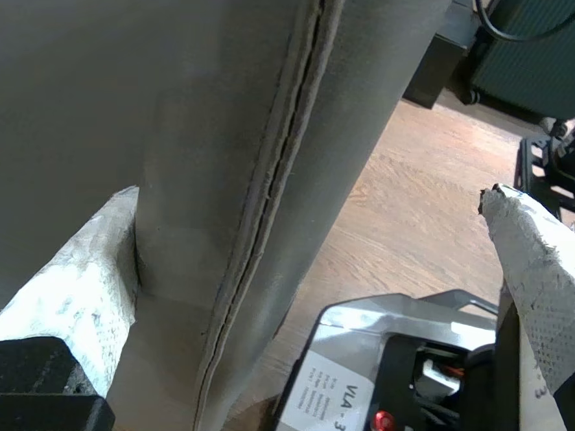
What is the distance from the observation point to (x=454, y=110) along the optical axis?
1563 mm

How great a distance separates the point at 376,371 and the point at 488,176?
39.46 inches

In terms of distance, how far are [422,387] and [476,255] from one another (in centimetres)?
61.0

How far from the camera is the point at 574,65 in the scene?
4.588 ft

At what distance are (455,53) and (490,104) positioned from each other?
1.251ft

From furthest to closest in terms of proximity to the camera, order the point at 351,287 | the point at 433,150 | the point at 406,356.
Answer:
the point at 433,150 > the point at 351,287 > the point at 406,356

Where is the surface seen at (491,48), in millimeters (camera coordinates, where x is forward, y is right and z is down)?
(1444, 701, -576)

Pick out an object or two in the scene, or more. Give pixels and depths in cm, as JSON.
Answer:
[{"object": "wooden floor", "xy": [413, 235], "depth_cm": 110.3}]

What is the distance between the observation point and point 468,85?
1577 mm

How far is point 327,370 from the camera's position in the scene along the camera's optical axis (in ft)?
1.83

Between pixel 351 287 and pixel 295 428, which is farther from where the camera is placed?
pixel 351 287

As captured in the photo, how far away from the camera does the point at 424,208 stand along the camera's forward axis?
1183mm

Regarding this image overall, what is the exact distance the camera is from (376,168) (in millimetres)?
1236

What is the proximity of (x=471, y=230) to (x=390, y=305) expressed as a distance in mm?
639

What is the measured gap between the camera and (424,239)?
1107 mm

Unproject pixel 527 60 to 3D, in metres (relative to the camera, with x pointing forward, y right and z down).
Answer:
(1.433, 0.820, -0.530)

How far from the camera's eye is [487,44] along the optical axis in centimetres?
147.1

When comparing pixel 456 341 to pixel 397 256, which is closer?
pixel 456 341
